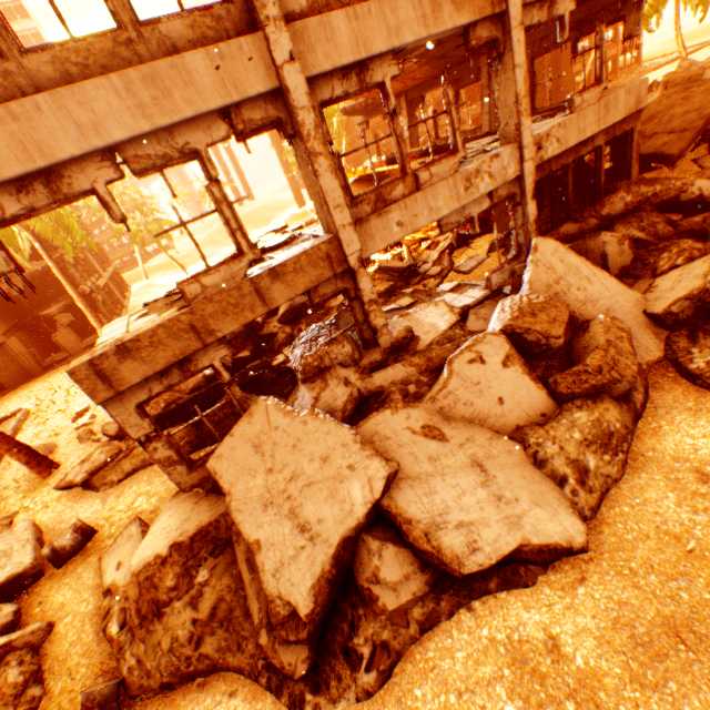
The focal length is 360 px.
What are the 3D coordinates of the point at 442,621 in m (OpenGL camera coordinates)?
(1.12, -3.43, -4.57)

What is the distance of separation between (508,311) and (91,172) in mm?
7086

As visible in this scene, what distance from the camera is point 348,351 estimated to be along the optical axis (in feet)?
24.4

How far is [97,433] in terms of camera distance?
38.7 ft

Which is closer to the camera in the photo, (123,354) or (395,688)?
(395,688)

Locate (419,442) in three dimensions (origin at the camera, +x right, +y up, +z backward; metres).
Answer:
(1.08, -1.45, -5.93)

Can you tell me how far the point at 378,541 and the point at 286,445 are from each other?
1.98 metres

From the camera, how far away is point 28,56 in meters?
4.22

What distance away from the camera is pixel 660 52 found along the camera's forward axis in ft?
185

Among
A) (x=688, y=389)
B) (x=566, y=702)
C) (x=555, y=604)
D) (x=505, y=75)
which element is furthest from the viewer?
(x=505, y=75)

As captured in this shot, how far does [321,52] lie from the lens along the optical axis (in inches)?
219

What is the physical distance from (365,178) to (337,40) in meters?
17.1

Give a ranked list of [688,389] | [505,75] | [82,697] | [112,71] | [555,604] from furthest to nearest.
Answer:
[505,75] → [688,389] → [82,697] → [112,71] → [555,604]

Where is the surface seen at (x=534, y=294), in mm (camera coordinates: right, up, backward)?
(3645, 1230, -7223)

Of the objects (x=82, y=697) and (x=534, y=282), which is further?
(x=534, y=282)

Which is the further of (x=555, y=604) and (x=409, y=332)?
(x=409, y=332)

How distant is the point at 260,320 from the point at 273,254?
15.7 feet

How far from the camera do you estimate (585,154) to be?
375 inches

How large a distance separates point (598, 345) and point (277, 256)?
19.4ft

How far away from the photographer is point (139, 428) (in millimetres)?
6004

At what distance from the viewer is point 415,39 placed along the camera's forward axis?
20.4 ft

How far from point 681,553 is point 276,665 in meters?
5.23

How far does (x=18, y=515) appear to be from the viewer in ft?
32.6
